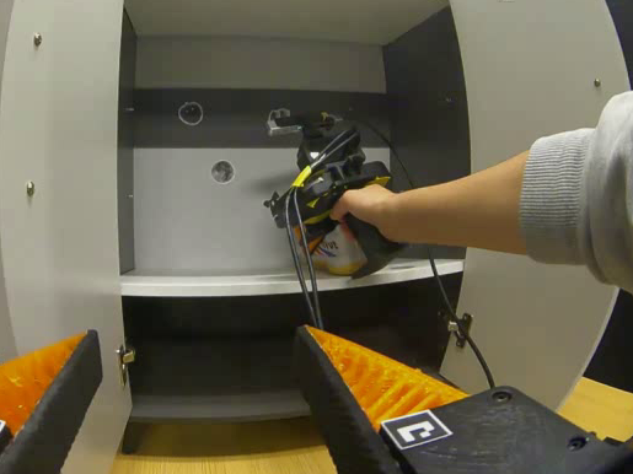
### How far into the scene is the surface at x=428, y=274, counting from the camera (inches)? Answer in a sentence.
Looking through the camera, the surface at x=428, y=274 is about 20.7 inches away.

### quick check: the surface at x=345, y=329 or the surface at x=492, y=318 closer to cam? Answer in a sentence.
Of the surface at x=345, y=329 and the surface at x=492, y=318, the shallower in depth is the surface at x=492, y=318.

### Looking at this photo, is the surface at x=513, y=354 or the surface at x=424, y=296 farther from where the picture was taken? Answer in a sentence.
Seen from the camera, of the surface at x=513, y=354 and the surface at x=424, y=296 the further one is the surface at x=424, y=296.

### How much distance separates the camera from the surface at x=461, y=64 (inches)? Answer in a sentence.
The estimated depth of the surface at x=461, y=64 from the camera is 19.1 inches.

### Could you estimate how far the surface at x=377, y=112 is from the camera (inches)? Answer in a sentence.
The camera is separated from the surface at x=377, y=112 by 29.0 inches.

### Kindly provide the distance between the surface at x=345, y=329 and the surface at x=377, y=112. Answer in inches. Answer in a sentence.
The estimated distance from the surface at x=377, y=112 to the surface at x=345, y=329 is 19.1 inches.

